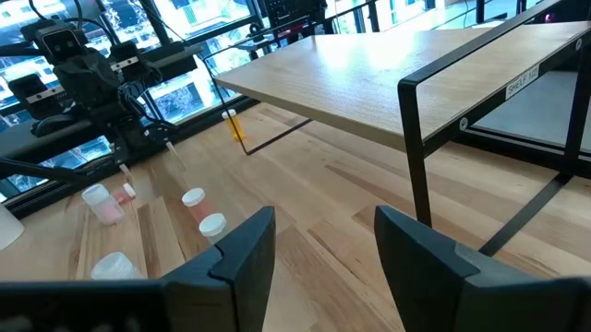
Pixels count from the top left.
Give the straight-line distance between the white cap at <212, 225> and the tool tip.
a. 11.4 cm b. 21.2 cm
b
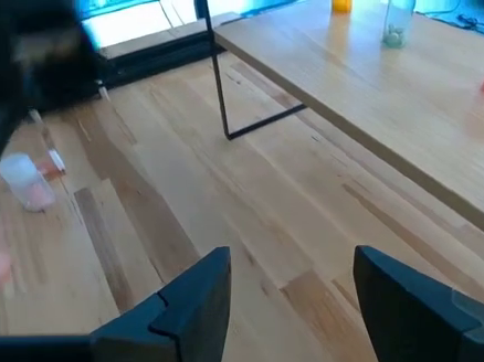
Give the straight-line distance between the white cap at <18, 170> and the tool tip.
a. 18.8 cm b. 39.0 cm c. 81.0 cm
b
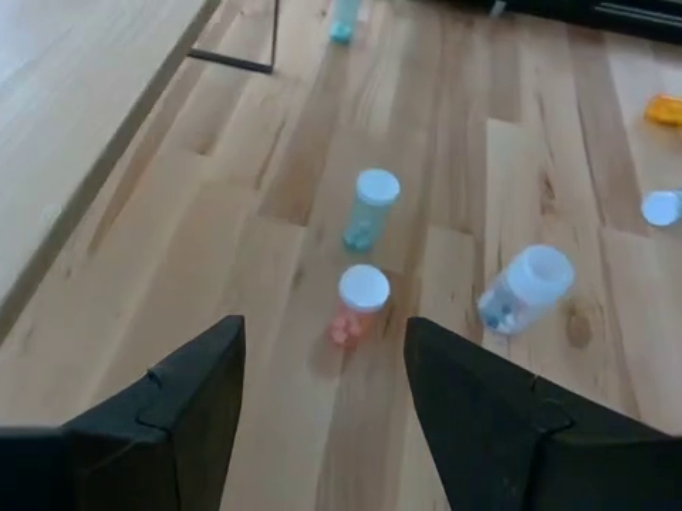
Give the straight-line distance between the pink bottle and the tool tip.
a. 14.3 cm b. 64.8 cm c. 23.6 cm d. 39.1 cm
a
